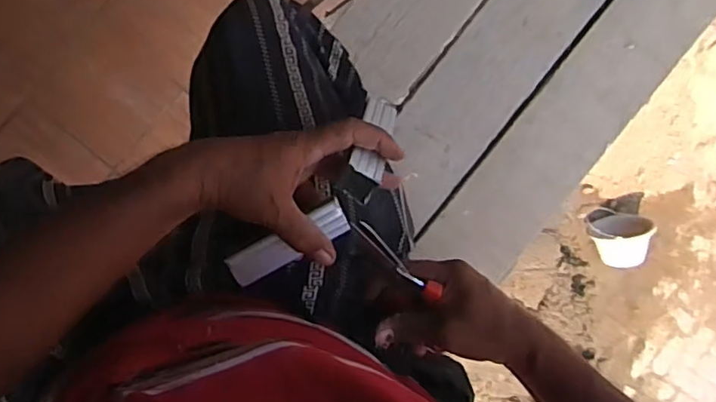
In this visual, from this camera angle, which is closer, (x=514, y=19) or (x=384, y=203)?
(x=384, y=203)

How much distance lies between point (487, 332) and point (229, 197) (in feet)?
0.794

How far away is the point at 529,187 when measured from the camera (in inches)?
28.57

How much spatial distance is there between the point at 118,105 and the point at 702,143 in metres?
2.347

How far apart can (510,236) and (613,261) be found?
2063 mm

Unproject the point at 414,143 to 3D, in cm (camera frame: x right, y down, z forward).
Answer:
(6.5, -6.8, 72.4)

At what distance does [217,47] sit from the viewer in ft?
1.995

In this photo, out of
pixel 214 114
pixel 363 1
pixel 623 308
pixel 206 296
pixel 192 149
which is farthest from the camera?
pixel 623 308

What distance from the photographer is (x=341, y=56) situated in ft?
2.202

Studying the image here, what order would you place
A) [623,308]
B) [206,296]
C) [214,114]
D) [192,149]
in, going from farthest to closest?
[623,308]
[214,114]
[206,296]
[192,149]

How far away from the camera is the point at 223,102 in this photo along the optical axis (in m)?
0.580

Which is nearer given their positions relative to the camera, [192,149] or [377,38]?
[192,149]

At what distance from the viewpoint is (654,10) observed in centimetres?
74.9

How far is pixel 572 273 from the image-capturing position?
2.580m

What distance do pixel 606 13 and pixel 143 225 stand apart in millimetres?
598

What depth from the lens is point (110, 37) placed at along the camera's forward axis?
6.807 feet

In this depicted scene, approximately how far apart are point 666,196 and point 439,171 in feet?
7.464

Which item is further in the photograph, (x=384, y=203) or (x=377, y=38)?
(x=377, y=38)

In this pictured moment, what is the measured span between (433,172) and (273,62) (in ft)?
0.806

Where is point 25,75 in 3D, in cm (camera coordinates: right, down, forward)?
(-115.1, -43.7, 194.0)

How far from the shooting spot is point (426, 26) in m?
0.706

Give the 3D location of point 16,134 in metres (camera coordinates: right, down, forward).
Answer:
(-1.201, -0.237, 1.954)

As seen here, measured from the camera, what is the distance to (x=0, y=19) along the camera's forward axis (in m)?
1.914
